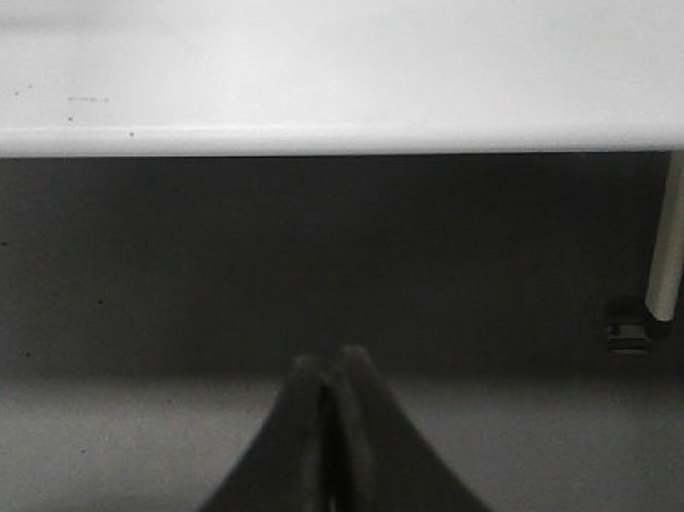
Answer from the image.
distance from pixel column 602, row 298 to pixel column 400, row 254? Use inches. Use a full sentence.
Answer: The direct distance between pixel column 602, row 298 and pixel column 400, row 254 works out to 11.4 inches.
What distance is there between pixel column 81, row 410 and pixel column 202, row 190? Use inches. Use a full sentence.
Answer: As the crow flies, pixel column 81, row 410 to pixel column 202, row 190 is 14.3 inches.
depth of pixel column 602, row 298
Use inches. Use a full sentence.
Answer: The range from the camera to pixel column 602, row 298 is 42.4 inches.
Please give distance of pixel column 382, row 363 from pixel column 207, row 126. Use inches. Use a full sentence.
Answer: Pixel column 382, row 363 and pixel column 207, row 126 are 29.5 inches apart.
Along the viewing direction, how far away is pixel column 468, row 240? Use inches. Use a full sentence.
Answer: Measured from the camera, pixel column 468, row 240 is 43.6 inches away.
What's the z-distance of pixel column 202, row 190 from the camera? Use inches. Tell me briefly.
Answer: The depth of pixel column 202, row 190 is 44.8 inches.
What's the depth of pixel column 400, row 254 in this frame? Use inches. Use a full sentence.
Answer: From the viewpoint of this photo, pixel column 400, row 254 is 43.6 inches away.
